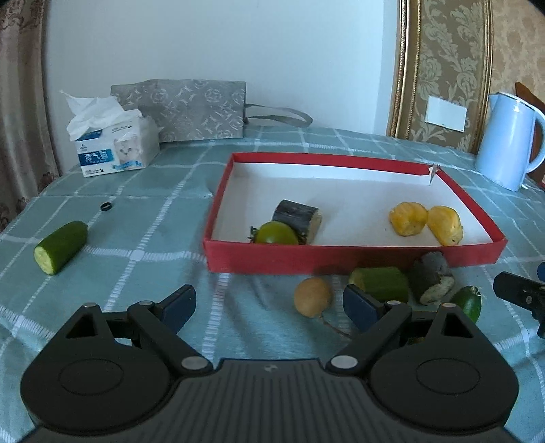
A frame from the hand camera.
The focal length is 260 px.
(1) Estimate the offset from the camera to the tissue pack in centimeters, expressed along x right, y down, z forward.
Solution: (-25.5, -12.4, 34.7)
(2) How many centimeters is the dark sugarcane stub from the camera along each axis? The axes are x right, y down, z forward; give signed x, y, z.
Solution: (12.3, 4.1, 16.4)
